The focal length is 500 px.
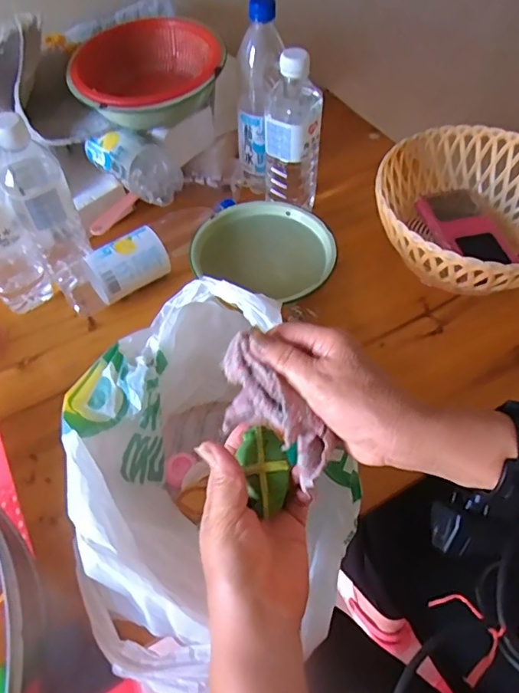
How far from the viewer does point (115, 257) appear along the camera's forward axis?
58.3 centimetres

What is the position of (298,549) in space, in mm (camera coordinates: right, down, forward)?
(28, 145, 360)

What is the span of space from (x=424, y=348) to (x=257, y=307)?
9.76 inches

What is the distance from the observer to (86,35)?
0.640m

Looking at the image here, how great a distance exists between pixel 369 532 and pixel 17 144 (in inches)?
21.97

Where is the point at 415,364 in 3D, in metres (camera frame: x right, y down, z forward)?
(0.187, 0.022, 0.604)

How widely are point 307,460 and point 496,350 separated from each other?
13.64 inches

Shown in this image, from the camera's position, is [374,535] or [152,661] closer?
[152,661]

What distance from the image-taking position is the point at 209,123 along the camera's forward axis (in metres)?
0.682

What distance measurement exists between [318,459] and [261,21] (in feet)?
1.637

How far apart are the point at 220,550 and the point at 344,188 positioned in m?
0.578

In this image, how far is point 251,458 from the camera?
0.371m

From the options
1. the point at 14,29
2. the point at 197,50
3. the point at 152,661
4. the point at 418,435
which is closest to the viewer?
the point at 418,435

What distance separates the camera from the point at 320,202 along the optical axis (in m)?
0.722

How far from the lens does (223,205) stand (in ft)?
2.168

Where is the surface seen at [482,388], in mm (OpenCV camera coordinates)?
(256, 48, 576)

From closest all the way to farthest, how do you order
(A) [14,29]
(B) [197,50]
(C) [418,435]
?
(C) [418,435], (A) [14,29], (B) [197,50]

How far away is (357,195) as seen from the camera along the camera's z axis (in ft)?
2.365

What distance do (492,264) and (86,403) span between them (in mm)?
422

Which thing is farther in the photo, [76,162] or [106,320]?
[76,162]

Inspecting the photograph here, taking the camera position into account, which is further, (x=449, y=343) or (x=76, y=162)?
(x=76, y=162)

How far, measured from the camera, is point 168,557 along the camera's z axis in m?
0.396

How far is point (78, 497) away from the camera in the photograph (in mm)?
379
